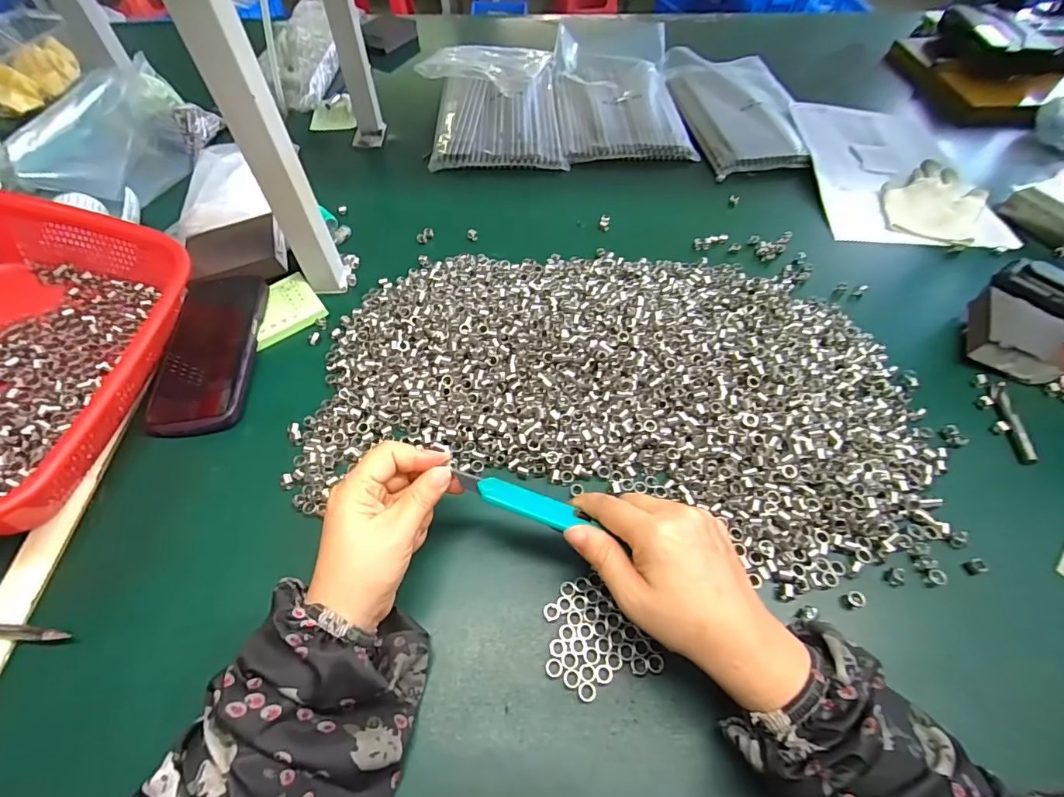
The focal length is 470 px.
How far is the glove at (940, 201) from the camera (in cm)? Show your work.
Edges: (882, 186), (982, 213)
Physical size ≈ 12.8 cm
Apparent size = √((982 - 882)² + (213 - 186)²) = 104 px
Distance from the camera = focal length × physical size / apparent size = 470 × 12.8 / 104 = 57.8 cm
